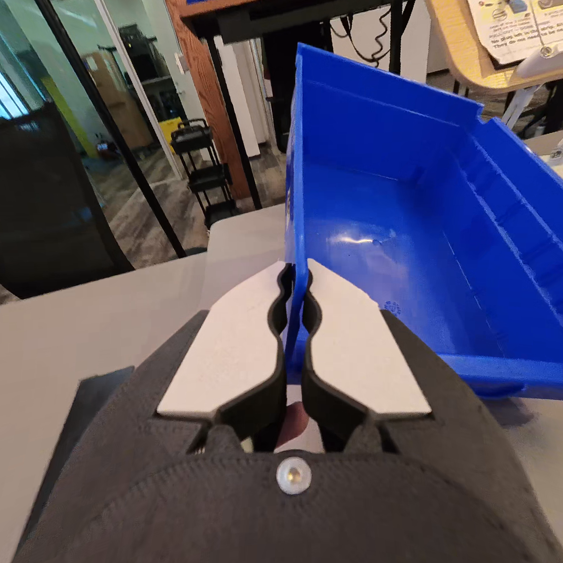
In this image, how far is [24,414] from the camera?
1.224 ft

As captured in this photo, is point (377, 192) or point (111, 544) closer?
point (111, 544)

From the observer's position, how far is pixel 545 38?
28.9 centimetres

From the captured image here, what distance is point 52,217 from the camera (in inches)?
30.57

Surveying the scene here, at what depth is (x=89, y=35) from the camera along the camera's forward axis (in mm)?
3655

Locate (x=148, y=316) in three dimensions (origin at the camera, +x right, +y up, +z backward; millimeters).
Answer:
(-219, -60, -475)

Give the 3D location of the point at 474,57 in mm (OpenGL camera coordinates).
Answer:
(216, 249, -297)

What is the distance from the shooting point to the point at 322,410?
0.228 feet

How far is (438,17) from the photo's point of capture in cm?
30.6

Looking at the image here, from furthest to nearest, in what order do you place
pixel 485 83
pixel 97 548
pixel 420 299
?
pixel 485 83
pixel 420 299
pixel 97 548

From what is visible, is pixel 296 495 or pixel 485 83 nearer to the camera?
pixel 296 495

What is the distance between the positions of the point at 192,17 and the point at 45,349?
4.664ft

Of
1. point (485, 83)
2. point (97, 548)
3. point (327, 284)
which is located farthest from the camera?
point (485, 83)

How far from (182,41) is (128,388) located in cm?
268.9

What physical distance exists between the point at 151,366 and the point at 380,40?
291.4 cm

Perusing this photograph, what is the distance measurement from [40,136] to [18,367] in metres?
0.566

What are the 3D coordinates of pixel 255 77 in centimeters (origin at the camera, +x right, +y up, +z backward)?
(-30.0, 257.0, -352.5)

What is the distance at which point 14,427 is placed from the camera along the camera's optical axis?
36.0 cm

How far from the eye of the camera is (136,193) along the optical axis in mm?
3724

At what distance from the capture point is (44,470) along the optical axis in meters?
0.304

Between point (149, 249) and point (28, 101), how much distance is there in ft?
13.363

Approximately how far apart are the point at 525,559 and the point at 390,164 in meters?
0.363
